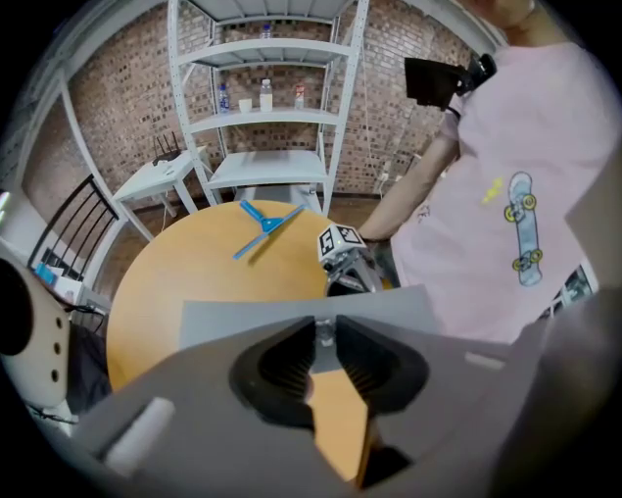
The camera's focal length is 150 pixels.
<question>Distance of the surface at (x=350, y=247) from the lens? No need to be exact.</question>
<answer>25 centimeters</answer>
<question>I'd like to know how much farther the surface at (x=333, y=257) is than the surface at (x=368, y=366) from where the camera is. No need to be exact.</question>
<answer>20 centimeters</answer>
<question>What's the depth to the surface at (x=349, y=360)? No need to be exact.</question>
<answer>9 centimeters</answer>
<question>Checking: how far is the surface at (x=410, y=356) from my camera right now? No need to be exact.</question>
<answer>5 centimeters</answer>
